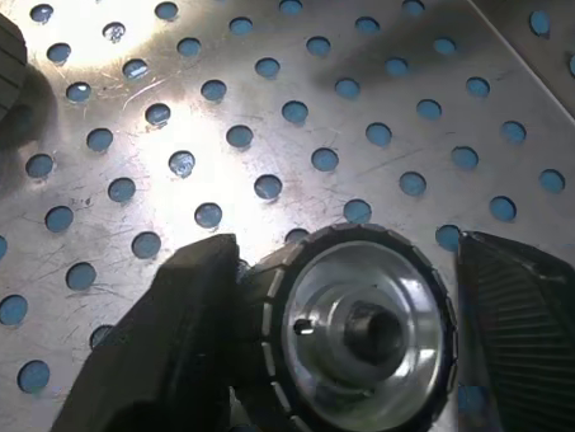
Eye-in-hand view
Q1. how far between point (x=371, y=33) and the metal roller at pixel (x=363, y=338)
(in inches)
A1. 3.3 inches

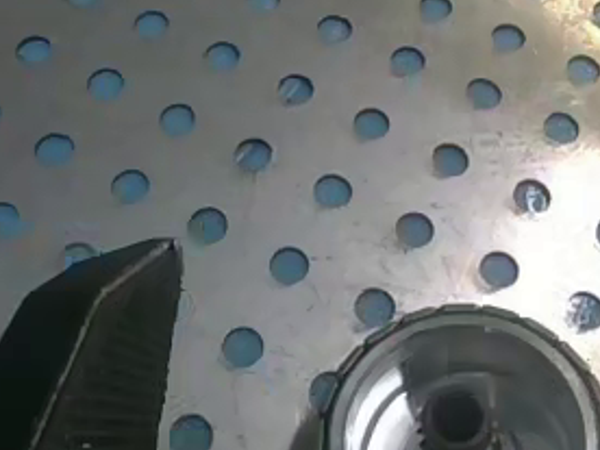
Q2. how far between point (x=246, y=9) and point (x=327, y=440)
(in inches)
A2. 3.2 inches

